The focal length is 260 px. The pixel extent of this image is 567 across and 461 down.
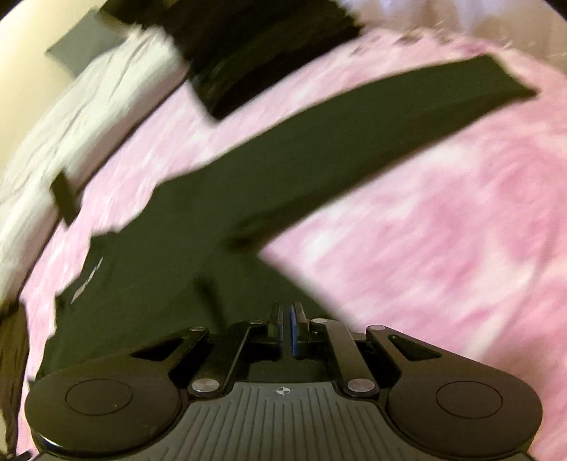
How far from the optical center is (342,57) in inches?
12.49

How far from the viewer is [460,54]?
22.5 centimetres

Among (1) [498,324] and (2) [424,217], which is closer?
(1) [498,324]

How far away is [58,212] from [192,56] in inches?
19.04

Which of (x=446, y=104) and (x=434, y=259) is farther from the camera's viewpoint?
(x=446, y=104)

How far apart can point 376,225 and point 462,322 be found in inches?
3.73

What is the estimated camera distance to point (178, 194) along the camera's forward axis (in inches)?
11.48

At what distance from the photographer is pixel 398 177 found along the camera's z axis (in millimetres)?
198

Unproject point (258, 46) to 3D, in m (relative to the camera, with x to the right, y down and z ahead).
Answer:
(-0.034, -0.333, 0.356)

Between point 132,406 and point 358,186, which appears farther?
point 358,186

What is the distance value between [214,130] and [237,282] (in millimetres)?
263

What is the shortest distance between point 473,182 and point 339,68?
9.83 inches

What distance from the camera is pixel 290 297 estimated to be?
0.186m

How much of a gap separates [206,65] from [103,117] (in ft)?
1.306

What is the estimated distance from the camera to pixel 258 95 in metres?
0.358

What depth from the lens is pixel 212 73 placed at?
1.235 feet

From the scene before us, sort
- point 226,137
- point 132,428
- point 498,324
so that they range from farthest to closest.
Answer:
point 226,137 > point 498,324 > point 132,428

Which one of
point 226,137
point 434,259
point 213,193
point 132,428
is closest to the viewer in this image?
point 132,428

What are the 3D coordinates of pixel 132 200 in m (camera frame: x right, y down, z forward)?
(-0.226, -0.070, 0.364)

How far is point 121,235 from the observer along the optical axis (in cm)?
32.4

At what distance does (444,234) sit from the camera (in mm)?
162

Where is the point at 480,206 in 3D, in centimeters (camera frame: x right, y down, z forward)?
(15.1, -2.9, 15.7)

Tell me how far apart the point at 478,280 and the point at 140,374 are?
18.6 centimetres
